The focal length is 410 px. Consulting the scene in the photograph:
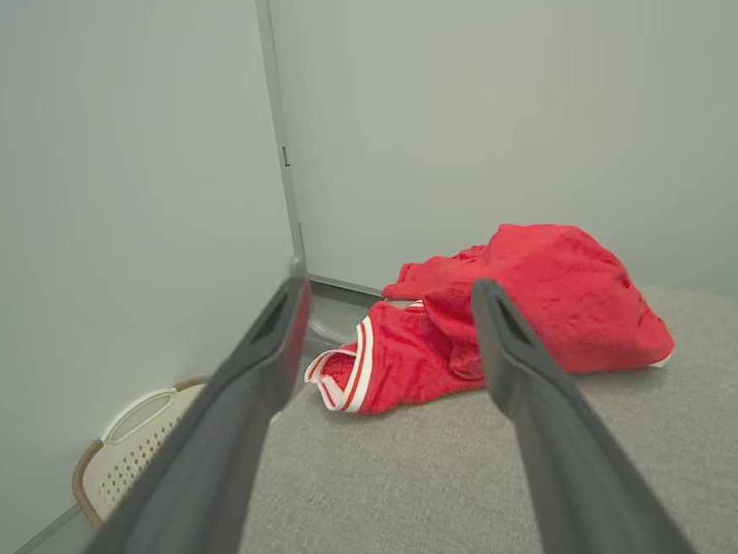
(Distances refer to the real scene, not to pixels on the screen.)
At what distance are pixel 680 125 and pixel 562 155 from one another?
17.5 centimetres

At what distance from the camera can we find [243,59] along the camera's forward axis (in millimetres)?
619

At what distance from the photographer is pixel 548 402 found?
0.07m

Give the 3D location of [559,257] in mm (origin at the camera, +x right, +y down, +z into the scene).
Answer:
(144, -15, 305)

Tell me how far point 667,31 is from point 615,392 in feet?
1.88

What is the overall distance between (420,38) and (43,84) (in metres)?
0.58

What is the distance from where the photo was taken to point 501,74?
0.69 metres

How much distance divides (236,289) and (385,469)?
0.52 meters

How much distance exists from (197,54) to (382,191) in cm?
45.3

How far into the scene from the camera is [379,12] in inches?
29.10

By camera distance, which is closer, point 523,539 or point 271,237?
point 523,539

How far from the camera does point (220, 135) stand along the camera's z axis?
0.61 metres

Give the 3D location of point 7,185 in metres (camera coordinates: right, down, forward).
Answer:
(-0.365, -0.093, 0.403)

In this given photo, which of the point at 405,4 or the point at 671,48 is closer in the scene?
the point at 671,48

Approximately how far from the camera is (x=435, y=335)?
13.58 inches

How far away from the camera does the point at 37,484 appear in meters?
0.49

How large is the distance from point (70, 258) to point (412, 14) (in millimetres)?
665

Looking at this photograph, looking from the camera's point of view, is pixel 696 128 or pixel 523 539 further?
pixel 696 128

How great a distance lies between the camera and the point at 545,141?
2.314ft

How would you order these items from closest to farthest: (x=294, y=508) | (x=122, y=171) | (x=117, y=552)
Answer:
(x=117, y=552), (x=294, y=508), (x=122, y=171)

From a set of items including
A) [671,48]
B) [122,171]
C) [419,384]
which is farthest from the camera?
[671,48]

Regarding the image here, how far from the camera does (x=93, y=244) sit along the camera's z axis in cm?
49.2

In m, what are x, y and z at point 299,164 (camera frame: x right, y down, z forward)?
(-0.165, -0.269, 0.971)
